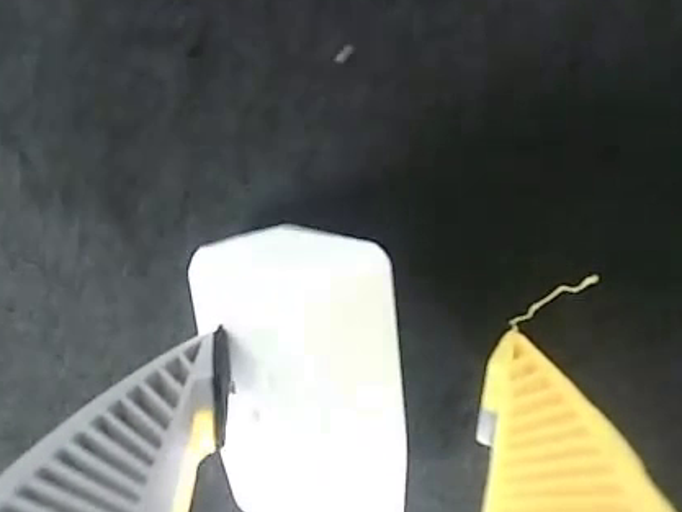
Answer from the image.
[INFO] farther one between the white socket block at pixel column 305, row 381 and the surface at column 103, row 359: The surface at column 103, row 359.
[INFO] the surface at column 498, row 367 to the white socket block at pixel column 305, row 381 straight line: 0.03 metres.
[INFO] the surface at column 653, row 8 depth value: 0.12 metres.
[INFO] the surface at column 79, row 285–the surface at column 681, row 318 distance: 0.11 metres.
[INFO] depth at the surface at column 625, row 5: 0.12 metres.
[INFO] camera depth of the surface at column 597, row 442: 0.10 metres.
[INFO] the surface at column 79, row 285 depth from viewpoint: 0.15 metres.
